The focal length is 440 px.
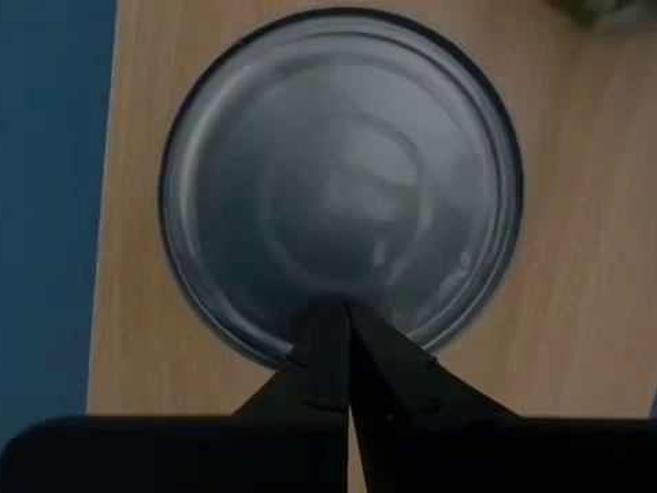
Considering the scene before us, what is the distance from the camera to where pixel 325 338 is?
0.276 feet

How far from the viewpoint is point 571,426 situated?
0.118ft

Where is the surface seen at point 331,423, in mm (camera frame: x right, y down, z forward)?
(0, 14, 35)

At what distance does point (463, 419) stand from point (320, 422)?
29 mm

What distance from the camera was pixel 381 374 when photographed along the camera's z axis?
7.2 centimetres

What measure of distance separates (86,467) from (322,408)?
3.1cm

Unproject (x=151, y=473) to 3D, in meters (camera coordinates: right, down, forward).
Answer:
(-0.015, 0.019, 0.035)

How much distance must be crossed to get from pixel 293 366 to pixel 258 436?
0.039 m

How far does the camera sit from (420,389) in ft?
0.216

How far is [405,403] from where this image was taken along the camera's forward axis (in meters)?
0.062

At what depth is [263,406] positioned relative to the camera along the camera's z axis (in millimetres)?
60

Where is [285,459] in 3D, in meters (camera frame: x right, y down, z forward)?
(-0.004, 0.017, 0.035)

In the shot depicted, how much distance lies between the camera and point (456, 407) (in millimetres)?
61

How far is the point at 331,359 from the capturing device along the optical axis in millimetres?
75

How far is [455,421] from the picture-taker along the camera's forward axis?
0.057 meters
